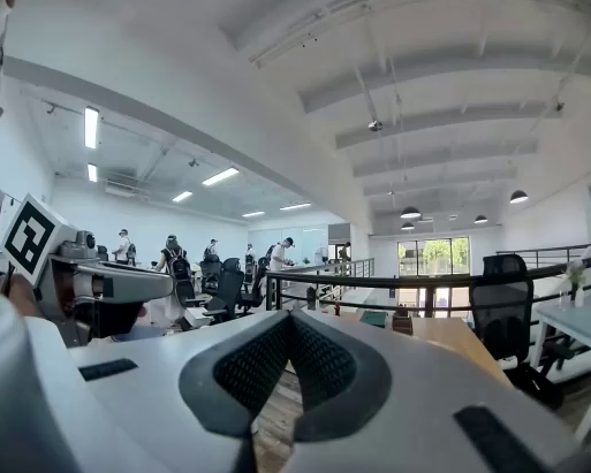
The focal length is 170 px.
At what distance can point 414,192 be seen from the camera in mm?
5677

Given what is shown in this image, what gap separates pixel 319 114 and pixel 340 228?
4022 millimetres

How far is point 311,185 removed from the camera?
278.1cm

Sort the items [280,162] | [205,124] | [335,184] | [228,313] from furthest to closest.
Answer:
[335,184]
[280,162]
[228,313]
[205,124]

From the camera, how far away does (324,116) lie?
9.578ft

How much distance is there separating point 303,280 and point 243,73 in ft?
8.01

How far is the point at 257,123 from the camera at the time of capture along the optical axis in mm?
1751

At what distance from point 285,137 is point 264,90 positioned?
69.8 centimetres

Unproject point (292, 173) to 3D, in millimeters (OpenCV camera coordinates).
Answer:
(-45, -882, 2317)

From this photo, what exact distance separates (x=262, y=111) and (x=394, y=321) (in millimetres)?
2408

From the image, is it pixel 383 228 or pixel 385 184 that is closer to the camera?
pixel 385 184

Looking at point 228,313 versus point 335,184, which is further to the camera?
point 335,184

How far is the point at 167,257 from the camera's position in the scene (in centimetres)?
251.5

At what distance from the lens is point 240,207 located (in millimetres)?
6808

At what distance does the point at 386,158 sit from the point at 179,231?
7411 mm

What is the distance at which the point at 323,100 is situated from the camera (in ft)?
7.61

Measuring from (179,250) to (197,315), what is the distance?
1.57 m

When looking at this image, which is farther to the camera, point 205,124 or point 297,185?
point 297,185

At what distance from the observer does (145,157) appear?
10.927ft

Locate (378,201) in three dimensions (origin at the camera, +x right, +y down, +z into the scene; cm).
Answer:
(336.1, -136.6, 658.2)

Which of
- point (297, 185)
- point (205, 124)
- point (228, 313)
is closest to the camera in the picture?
point (205, 124)

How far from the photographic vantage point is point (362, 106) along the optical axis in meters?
2.58

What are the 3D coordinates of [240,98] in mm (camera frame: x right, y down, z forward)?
(-593, -1495, 1505)
